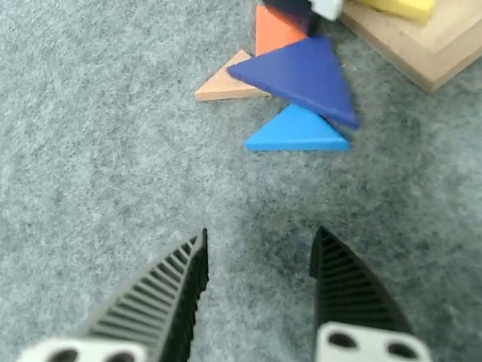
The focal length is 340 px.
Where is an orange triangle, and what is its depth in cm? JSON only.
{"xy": [275, 29], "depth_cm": 15.8}
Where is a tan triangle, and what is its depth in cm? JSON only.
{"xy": [222, 86], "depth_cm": 16.2}
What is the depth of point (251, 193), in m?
0.150
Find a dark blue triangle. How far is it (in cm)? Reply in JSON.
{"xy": [301, 71], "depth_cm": 14.1}
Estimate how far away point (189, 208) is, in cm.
15.7
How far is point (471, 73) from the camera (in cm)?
13.2
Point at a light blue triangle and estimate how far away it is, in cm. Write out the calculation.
Location: (297, 133)
Edges: (297, 105), (297, 150)
Apparent size = 150 - 105 = 45 px
Physical size: about 1.9 cm
Distance from the camera = focal length * physical size / apparent size = 340 * 1.9 / 45 = 14.4 cm
